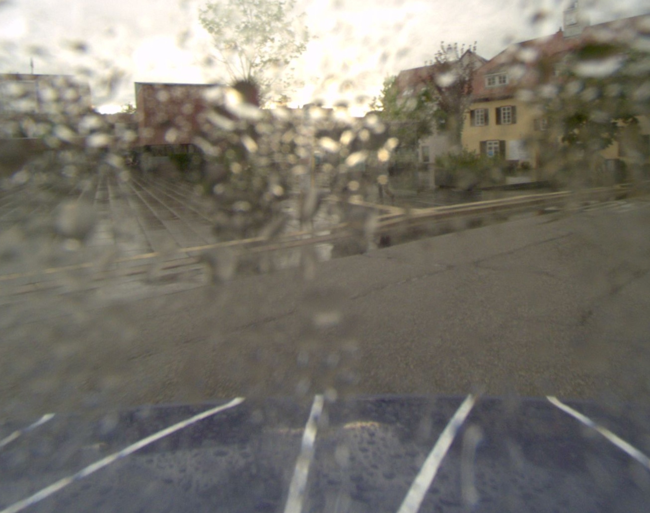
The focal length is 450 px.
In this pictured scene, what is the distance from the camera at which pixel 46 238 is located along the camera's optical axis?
991 centimetres

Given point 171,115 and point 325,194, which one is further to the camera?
point 171,115

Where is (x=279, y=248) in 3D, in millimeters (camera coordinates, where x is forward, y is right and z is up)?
(9137, -926, 199)

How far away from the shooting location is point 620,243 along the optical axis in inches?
372

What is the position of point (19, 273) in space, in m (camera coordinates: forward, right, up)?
(7.28, -4.84, -0.24)

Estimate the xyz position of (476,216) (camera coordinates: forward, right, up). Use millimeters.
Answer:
(13562, 4508, 1258)

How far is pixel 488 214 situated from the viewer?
13.9 m

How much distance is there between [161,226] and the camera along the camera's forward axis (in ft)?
37.2

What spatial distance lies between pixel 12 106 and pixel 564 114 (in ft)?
216

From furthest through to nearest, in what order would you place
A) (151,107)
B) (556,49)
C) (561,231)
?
(151,107)
(556,49)
(561,231)

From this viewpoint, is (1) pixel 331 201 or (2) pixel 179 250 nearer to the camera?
(2) pixel 179 250

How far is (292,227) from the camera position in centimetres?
1141

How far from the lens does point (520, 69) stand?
3927cm

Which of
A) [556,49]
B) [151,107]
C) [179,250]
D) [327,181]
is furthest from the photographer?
[151,107]

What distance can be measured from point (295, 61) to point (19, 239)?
8.53 m

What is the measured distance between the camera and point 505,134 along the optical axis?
3914 centimetres

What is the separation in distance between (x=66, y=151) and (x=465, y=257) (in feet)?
189

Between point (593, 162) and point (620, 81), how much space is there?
10425 millimetres

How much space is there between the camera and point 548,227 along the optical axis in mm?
12011

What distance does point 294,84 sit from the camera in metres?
12.7

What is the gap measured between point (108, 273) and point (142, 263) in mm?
646

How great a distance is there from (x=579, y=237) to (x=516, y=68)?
114ft

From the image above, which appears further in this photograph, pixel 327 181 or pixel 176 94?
pixel 176 94
